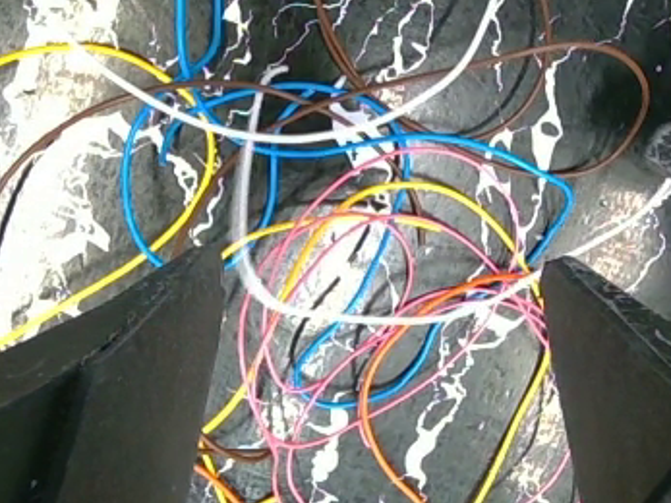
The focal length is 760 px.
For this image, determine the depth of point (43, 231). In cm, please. 23.7
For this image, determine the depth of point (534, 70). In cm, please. 23.9
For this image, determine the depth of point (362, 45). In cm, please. 23.1
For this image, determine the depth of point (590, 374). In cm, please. 11.9
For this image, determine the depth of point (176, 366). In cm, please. 11.9
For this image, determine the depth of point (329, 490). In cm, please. 27.5
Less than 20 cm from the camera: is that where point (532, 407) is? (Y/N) N.
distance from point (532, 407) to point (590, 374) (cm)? 16.4
